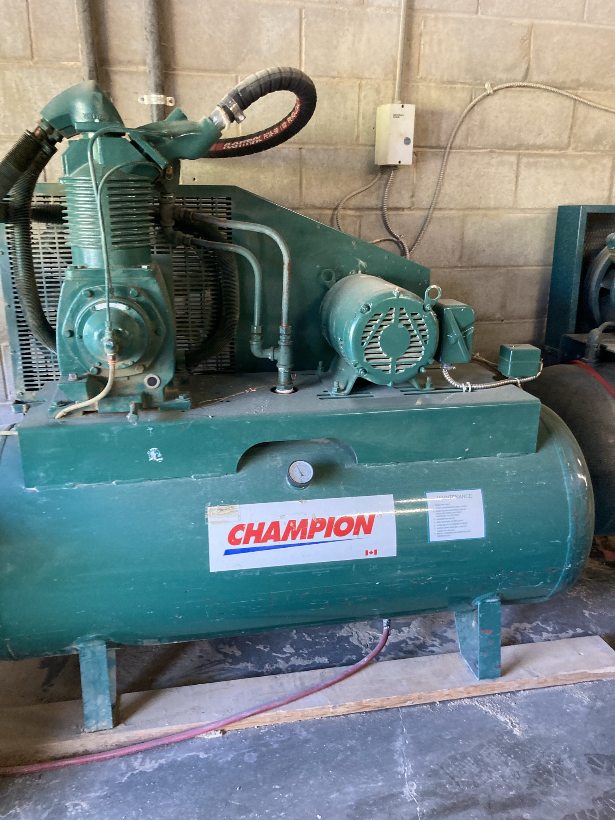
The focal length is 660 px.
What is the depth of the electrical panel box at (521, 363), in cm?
181.9
